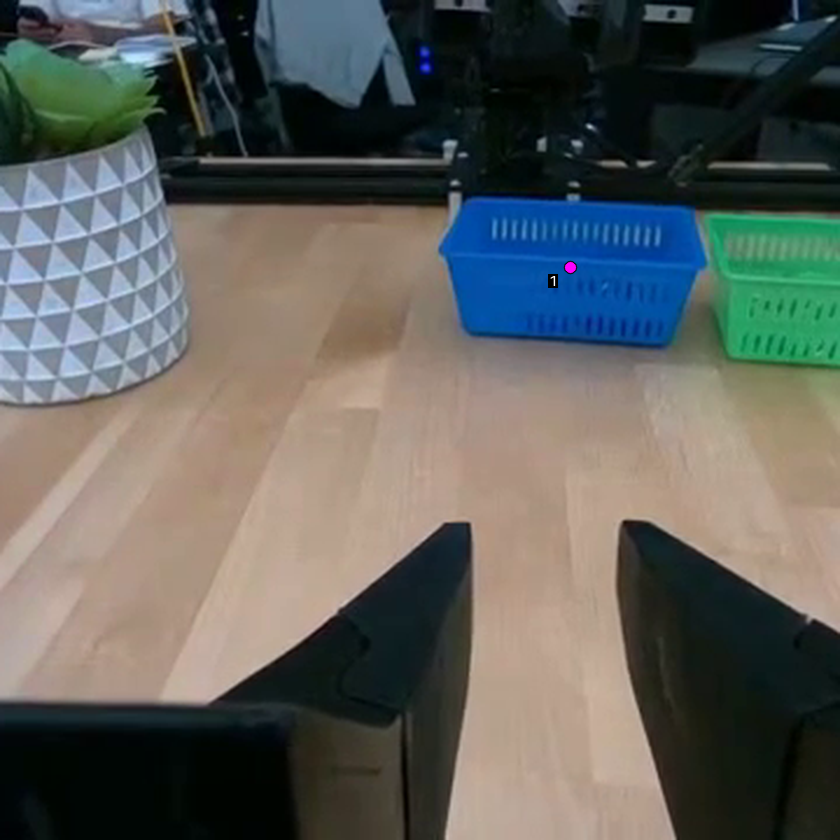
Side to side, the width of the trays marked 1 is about 14.0 centimetres.
